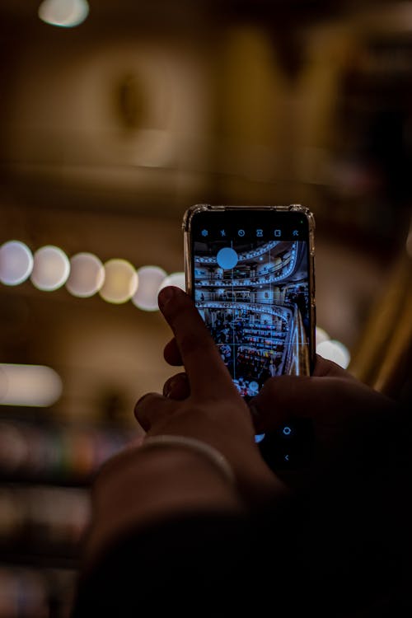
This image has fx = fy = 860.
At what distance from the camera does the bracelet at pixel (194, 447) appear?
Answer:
54.3 cm
